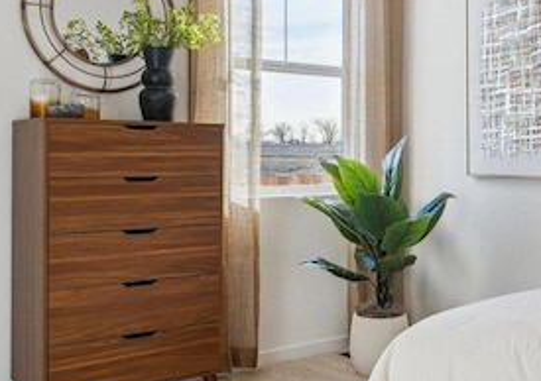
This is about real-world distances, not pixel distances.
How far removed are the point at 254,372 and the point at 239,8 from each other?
1721 mm

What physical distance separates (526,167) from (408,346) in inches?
67.1

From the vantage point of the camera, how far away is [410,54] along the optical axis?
4.21 m

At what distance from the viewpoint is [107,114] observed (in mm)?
3486

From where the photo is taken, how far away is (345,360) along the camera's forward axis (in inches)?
157

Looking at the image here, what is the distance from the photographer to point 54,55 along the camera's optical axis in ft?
11.0

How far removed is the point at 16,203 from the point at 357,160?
5.57ft

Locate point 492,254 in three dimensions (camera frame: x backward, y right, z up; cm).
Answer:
(-372, 108, -31)

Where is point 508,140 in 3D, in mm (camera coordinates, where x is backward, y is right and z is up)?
(-3594, 1119, 236)

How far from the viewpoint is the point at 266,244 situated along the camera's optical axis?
12.9 ft

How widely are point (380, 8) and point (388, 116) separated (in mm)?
573

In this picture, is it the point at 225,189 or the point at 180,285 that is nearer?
the point at 180,285

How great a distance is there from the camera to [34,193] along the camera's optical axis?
2967 mm

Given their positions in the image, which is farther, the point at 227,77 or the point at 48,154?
the point at 227,77

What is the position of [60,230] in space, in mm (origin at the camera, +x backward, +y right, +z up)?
(-2881, -728, -141)

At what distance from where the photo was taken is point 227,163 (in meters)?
3.72

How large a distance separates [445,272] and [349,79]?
1119 millimetres

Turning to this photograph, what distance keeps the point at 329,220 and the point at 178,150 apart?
125cm

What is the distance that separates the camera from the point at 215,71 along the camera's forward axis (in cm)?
363

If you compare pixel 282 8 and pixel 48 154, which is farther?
pixel 282 8

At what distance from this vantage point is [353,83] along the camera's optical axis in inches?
160
